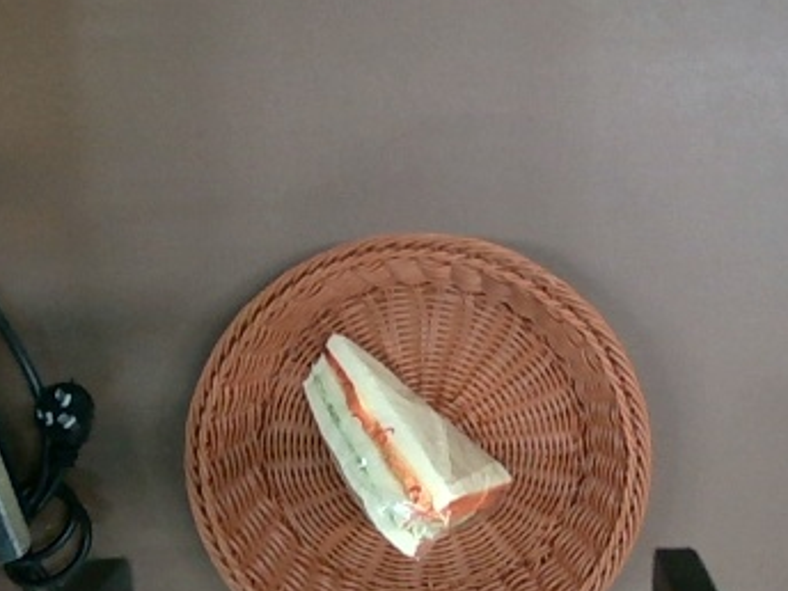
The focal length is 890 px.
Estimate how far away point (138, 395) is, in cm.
60.2
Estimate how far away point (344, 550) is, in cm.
61.0
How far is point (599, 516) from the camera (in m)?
0.587
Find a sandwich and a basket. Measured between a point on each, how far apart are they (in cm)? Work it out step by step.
Sandwich: pixel (399, 452), depth ≈ 51.2 cm
Basket: pixel (560, 578), depth ≈ 59.1 cm
Difference across the image ≈ 14.0 cm
Depth difference = 59.1 - 51.2 = 7.9 cm
Straight-line distance = √(difference across the image² + depth difference²) = √(14.0² + 7.9²) = 16.1 cm
